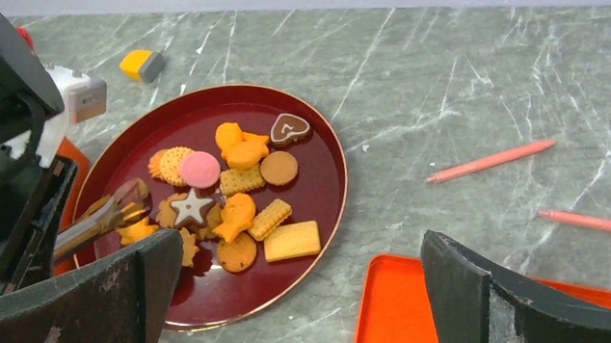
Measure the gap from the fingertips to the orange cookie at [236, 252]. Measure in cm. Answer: About 28.2 centimeters
